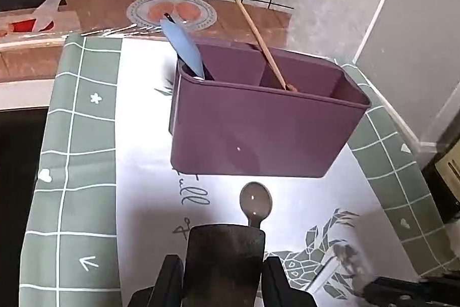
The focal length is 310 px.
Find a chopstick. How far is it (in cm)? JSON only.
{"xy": [263, 45], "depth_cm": 28.3}
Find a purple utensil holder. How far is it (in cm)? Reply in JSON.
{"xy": [260, 128], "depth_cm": 27.4}
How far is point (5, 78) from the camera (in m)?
0.34
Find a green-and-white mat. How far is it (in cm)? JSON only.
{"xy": [68, 194], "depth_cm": 25.2}
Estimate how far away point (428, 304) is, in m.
0.17
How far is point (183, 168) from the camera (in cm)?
30.2
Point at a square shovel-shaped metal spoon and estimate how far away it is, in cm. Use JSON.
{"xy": [225, 254], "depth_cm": 11.1}
